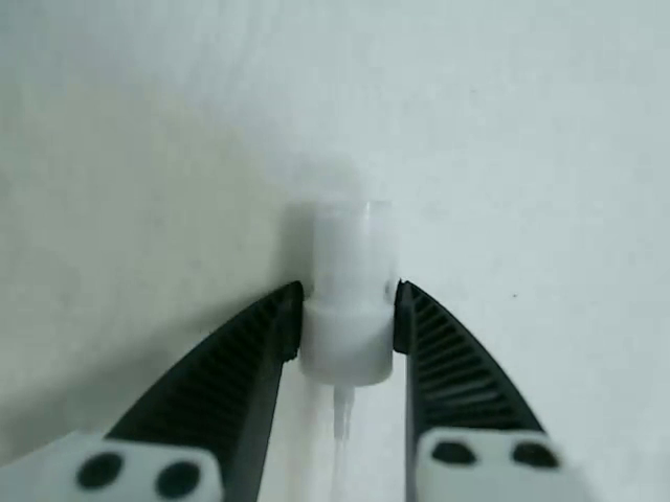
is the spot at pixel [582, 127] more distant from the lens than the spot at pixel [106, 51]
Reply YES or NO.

YES.

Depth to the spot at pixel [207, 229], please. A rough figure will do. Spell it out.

One hundred thirty millimetres.

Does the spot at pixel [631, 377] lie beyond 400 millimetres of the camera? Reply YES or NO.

NO.

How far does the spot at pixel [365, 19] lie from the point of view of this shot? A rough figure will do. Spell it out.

One hundred thirty-four millimetres.

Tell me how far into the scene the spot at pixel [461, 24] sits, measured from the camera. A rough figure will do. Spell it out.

One hundred forty-two millimetres.

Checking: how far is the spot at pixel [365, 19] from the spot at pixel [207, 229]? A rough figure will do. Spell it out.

Seventy-four millimetres.

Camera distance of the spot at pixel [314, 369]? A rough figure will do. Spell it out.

One hundred twenty-nine millimetres.

